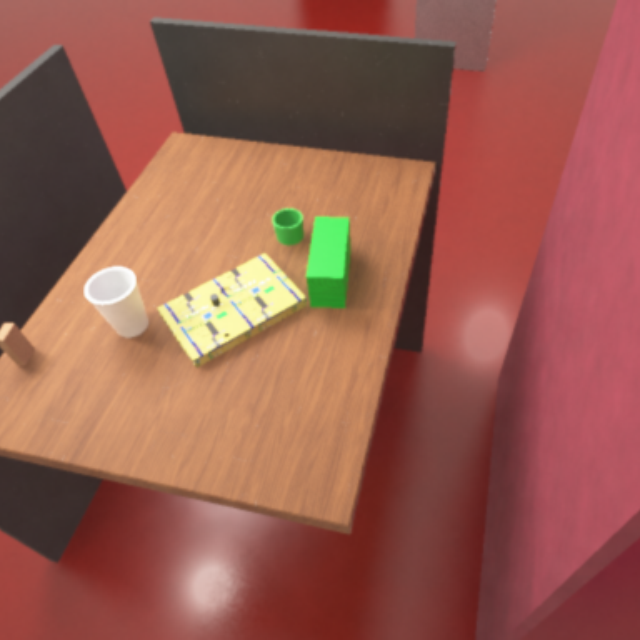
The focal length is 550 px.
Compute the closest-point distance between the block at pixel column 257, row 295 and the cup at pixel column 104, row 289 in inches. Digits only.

0.7

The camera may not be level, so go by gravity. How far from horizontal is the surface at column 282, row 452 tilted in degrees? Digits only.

0

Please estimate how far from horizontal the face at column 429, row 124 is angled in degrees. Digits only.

90

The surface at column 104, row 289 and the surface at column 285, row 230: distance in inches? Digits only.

11.9

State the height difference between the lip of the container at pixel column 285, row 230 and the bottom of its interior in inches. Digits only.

1.5

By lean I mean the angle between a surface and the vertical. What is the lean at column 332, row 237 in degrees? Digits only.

90

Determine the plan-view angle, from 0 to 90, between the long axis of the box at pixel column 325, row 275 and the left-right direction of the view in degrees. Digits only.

84

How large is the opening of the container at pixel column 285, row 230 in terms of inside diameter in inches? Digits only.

1.8

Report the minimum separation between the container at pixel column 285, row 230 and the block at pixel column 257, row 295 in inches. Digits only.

1.8

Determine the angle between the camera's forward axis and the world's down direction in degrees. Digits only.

39

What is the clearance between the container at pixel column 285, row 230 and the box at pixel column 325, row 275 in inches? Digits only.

1.4

